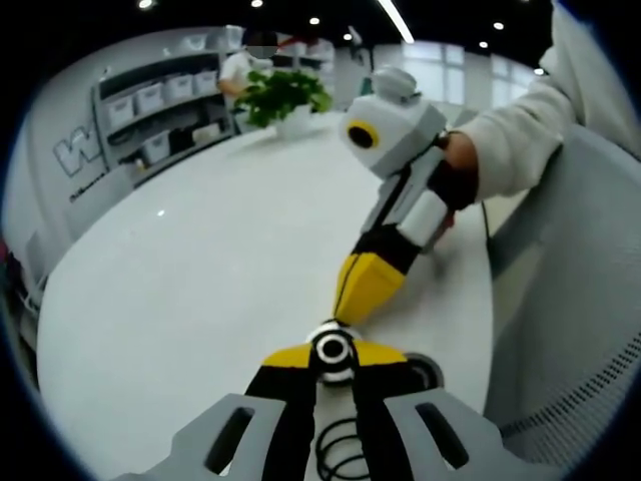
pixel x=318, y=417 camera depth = 0.102 meters.
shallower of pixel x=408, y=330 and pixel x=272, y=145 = Pixel x=408, y=330.
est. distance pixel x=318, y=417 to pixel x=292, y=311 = 0.089 meters.
